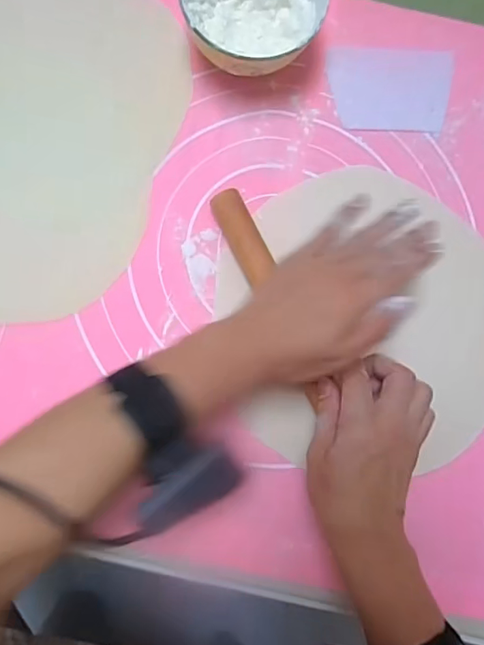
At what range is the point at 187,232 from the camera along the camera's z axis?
1.347 ft

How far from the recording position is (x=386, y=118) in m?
0.438

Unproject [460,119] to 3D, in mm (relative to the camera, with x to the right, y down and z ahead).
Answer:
(196, -183, 444)

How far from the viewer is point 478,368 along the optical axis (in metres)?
0.424

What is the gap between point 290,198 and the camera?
0.418m

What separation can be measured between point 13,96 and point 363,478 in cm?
39.1

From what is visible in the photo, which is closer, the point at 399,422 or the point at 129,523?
the point at 129,523

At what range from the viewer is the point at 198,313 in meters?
0.404

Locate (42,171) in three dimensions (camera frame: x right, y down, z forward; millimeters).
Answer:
(-166, -126, 393)

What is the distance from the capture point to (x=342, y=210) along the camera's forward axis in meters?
0.352

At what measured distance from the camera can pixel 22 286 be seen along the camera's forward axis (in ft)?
1.294

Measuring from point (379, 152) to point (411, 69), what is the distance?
87 millimetres

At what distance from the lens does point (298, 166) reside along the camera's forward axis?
16.71 inches

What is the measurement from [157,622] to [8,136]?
30.34 inches

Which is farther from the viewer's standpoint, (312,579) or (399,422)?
(312,579)

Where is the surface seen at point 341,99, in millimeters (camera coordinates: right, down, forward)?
(89, -200, 436)

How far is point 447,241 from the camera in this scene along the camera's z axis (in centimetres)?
43.1

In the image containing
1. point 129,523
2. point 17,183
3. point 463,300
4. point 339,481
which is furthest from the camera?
point 463,300

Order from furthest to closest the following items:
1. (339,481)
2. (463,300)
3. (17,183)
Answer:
(463,300)
(17,183)
(339,481)

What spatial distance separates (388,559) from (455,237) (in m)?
0.267

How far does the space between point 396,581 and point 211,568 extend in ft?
0.491

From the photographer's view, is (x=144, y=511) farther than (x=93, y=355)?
No

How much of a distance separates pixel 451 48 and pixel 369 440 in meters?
0.368
